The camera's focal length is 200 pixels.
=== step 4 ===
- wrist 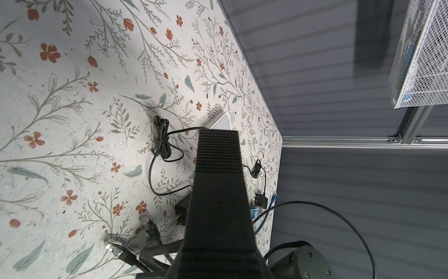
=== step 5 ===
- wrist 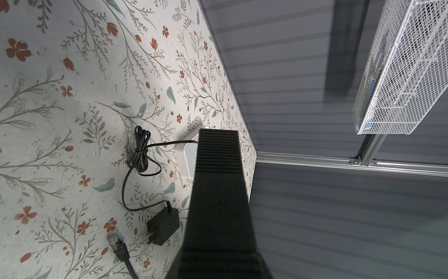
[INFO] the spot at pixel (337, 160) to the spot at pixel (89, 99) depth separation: 676 millimetres
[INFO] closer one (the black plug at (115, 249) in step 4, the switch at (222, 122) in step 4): the black plug
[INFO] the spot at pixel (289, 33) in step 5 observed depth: 490 millimetres
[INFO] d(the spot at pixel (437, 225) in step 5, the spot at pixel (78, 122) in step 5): 1070 millimetres
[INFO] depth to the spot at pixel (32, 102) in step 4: 174 millimetres
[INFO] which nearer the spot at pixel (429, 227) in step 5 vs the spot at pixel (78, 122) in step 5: the spot at pixel (78, 122) in step 5
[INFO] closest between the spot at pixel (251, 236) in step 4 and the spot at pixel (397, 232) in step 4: the spot at pixel (251, 236) in step 4
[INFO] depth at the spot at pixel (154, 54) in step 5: 311 millimetres
